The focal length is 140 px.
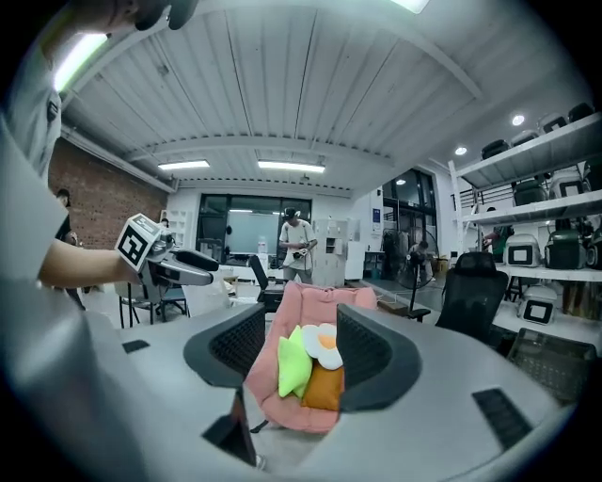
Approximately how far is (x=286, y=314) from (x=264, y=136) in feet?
8.07

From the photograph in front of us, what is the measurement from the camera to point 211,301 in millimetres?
1028

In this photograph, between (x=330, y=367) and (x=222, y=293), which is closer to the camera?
(x=330, y=367)

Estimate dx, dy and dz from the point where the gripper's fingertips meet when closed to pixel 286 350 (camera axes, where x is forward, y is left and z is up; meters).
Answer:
(0.446, 0.067, -0.476)

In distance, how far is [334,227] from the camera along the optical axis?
364.4 cm

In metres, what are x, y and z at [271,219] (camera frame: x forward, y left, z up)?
(4.152, 0.919, 0.485)

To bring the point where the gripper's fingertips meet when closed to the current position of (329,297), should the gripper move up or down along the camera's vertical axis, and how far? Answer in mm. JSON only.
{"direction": "down", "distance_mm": 363}

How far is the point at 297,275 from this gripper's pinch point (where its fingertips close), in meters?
2.02

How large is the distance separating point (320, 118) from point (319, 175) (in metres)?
1.80

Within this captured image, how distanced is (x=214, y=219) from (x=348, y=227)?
3.94 m

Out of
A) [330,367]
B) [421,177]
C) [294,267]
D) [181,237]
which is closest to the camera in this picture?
[330,367]

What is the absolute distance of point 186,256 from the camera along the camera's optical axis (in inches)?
10.05

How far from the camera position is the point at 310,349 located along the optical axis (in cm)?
58.1

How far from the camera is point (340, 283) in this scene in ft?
11.77

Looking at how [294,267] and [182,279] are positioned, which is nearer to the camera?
[182,279]

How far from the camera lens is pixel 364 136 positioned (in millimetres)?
1865

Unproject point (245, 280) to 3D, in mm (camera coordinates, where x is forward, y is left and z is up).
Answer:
(3797, 1601, -1247)

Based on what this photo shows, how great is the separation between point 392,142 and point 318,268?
10.184 feet

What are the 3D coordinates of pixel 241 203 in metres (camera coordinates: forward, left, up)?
(4.076, 1.853, 0.981)

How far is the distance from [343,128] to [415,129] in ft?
3.53

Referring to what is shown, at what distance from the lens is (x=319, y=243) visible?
11.792 ft

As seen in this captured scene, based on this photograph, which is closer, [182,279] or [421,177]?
[182,279]

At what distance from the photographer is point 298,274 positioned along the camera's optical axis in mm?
2014

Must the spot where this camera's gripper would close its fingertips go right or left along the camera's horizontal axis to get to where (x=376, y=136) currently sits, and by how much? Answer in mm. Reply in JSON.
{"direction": "right", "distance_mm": 1155}

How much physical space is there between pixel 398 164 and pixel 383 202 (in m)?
2.66

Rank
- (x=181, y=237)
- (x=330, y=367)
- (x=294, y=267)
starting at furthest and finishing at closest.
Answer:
(x=181, y=237) > (x=294, y=267) > (x=330, y=367)

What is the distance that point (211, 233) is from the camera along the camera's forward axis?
3921 mm
